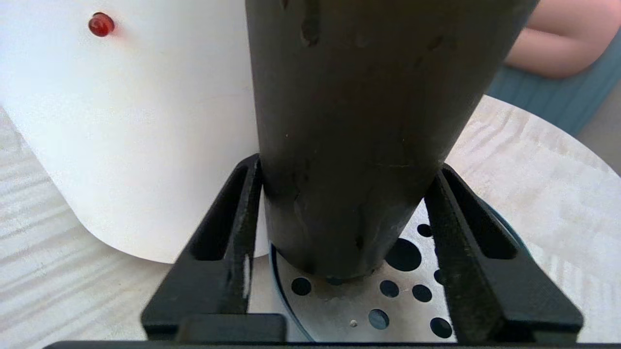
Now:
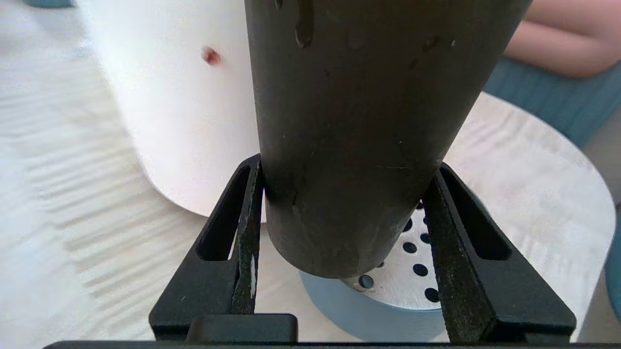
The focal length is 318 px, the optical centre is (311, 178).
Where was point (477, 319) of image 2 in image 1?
on the gripper
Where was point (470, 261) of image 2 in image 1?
on the gripper
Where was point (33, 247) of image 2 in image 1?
out of view
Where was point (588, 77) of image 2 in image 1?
[570, 76]
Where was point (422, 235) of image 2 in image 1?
[437, 275]
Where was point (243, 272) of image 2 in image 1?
on the gripper
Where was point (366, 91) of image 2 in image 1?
on the gripper
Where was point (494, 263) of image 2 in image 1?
on the gripper
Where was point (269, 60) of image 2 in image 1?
on the gripper
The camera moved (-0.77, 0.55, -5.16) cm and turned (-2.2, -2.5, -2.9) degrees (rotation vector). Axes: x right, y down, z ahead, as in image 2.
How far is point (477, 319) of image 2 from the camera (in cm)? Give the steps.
Same point in image 1: it moves with the camera, so can't triangulate
Depth by eye ~ 7.8 cm
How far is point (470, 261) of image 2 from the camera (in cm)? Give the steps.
Same point in image 1: it moves with the camera, so can't triangulate
Depth by eye ~ 8.6 cm
